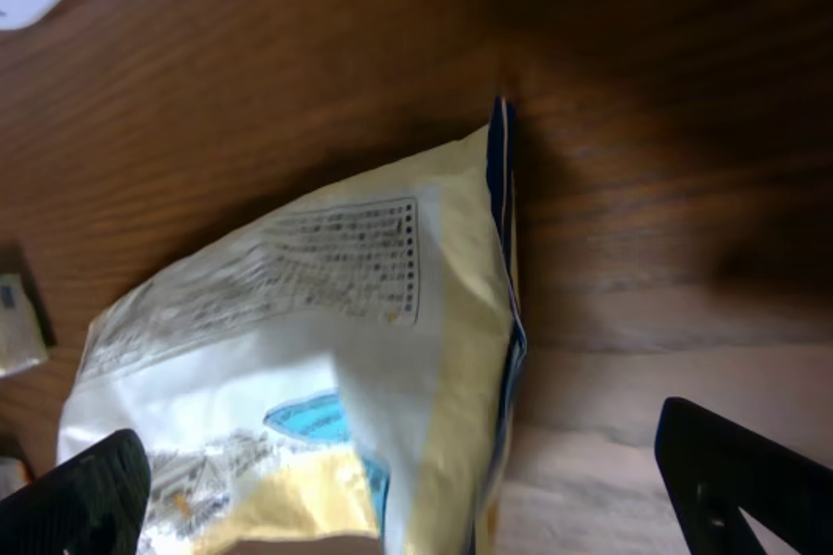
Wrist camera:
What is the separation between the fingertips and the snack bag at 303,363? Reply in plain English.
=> The straight-line distance between the gripper tips and the snack bag at 303,363 is 4.4 cm.
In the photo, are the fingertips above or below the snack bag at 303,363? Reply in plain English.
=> The fingertips appear below the snack bag at 303,363 in the photo.
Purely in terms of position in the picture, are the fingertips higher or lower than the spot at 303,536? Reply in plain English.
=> The fingertips are higher in the picture.
